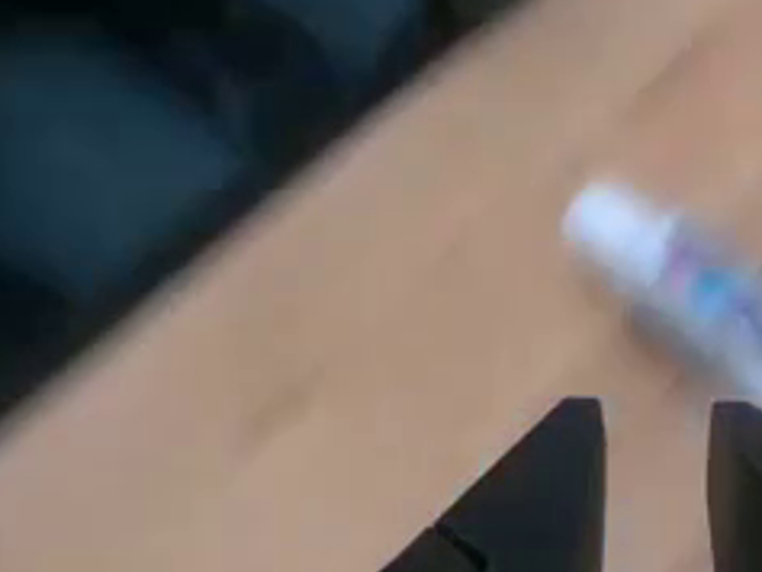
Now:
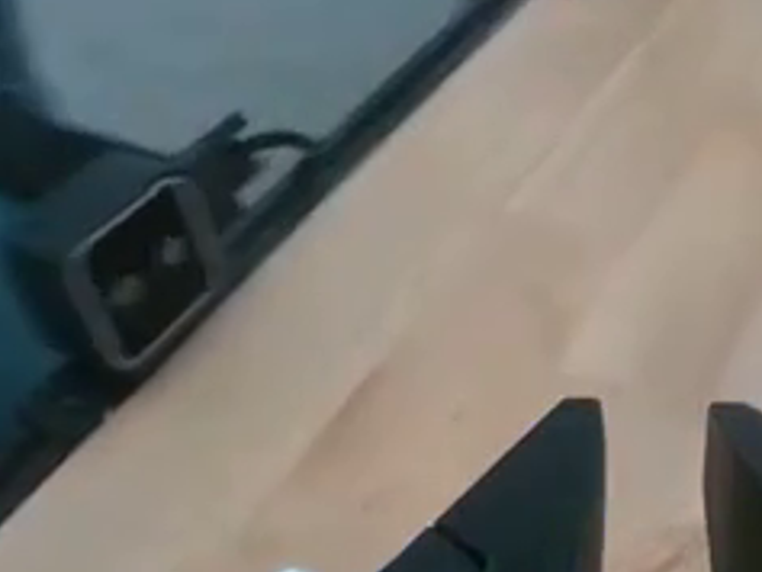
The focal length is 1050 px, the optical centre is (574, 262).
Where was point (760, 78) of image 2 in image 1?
out of view
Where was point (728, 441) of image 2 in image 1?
on the gripper
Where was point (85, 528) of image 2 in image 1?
[433, 141]
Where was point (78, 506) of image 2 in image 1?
[429, 122]
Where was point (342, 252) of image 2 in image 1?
out of view
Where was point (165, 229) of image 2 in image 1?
out of view
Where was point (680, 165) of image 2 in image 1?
out of view
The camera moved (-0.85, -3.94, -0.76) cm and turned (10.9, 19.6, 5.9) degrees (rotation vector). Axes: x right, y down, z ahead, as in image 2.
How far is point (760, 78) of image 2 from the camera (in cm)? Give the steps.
Same point in image 1: out of view, so can't triangulate
Depth by eye ≈ 41.0 cm
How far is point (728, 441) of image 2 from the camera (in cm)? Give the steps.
Same point in image 1: it moves with the camera, so can't triangulate
Depth by eye ≈ 9.5 cm
